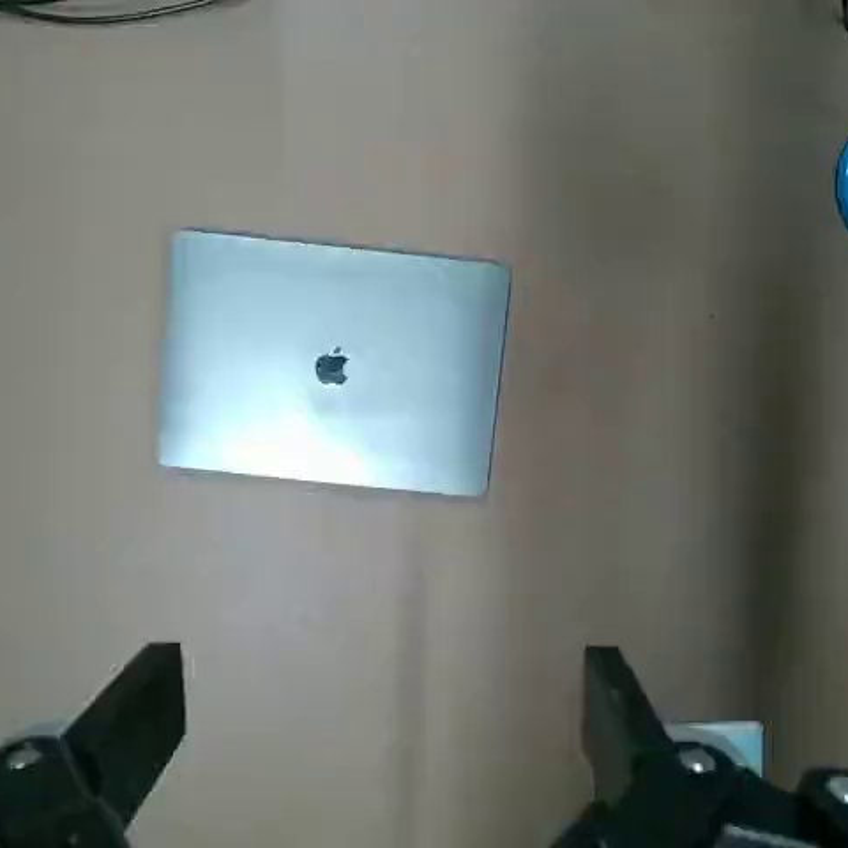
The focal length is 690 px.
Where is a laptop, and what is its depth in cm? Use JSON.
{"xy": [324, 363], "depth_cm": 62.5}
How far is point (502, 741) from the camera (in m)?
0.659
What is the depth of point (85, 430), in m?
0.623
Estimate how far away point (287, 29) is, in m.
0.600
